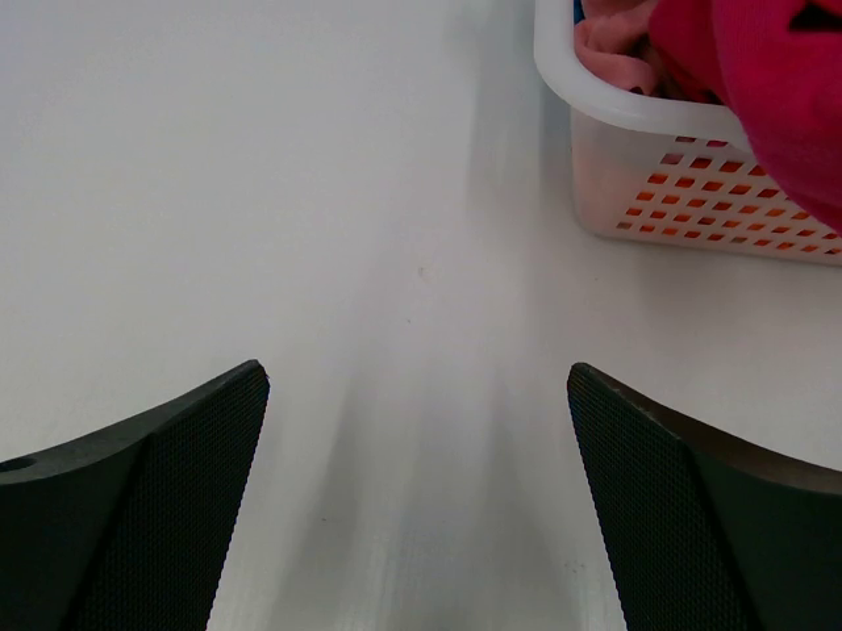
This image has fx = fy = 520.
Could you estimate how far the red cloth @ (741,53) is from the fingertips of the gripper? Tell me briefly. 4.6 inches in a straight line.
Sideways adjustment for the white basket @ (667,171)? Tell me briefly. 3.7 inches to the right, approximately.
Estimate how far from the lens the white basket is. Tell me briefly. Approximately 7.6 inches.
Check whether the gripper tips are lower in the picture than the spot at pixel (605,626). No.
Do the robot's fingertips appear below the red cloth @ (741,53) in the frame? Yes.
